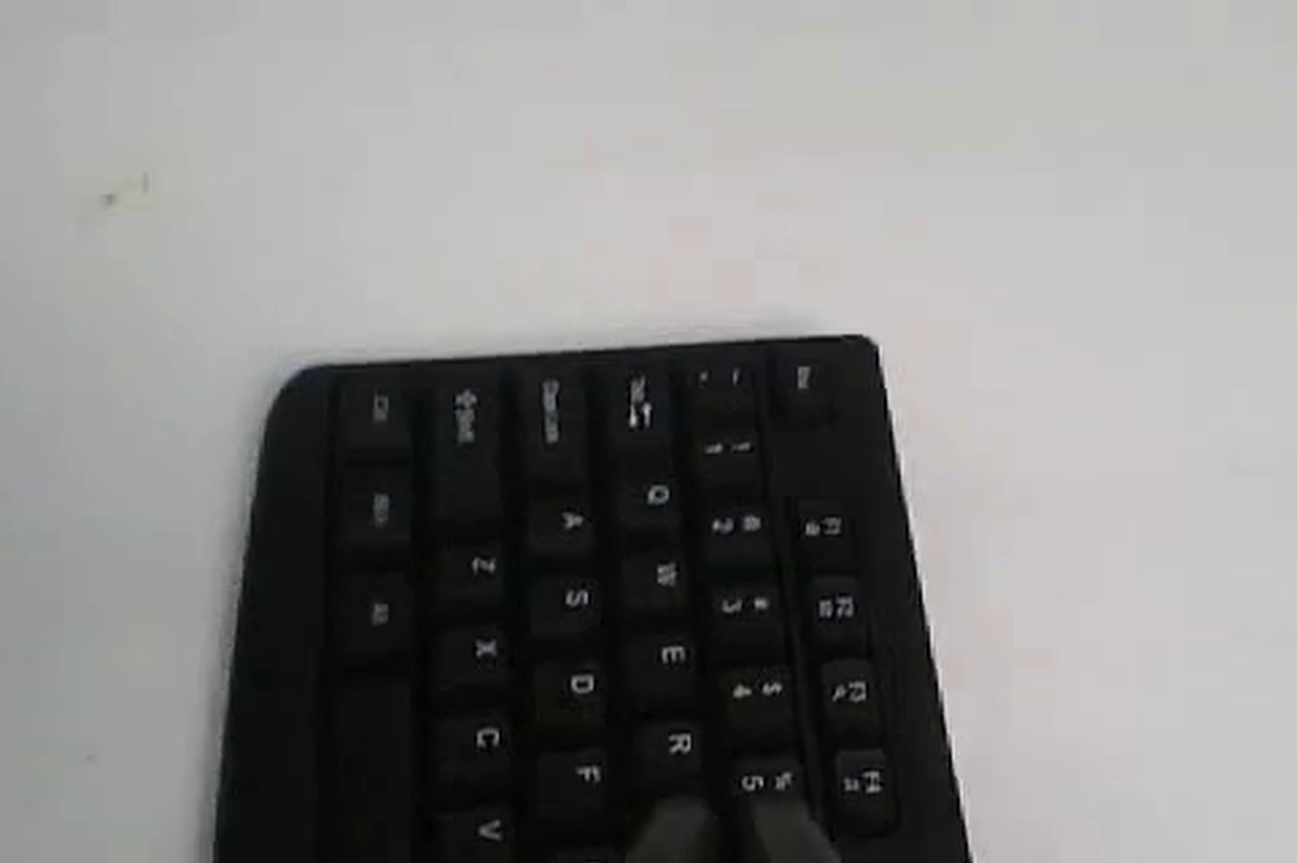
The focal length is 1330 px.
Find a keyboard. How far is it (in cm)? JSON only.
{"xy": [564, 591], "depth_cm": 27.9}
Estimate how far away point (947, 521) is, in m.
0.315
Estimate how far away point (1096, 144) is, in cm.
36.7
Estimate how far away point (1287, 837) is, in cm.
29.0
